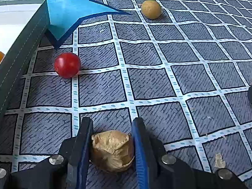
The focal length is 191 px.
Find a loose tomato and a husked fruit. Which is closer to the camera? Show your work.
Loose tomato: pixel (67, 64), depth ≈ 15.1 cm
Husked fruit: pixel (112, 151), depth ≈ 9.6 cm
Comparison: 9.6 < 15.1
Answer: husked fruit
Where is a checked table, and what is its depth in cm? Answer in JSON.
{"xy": [209, 57], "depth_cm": 18.6}
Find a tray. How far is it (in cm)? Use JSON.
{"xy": [1, 78], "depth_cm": 12.5}
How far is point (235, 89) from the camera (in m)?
0.155
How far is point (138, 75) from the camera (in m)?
0.164
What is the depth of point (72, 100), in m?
0.145
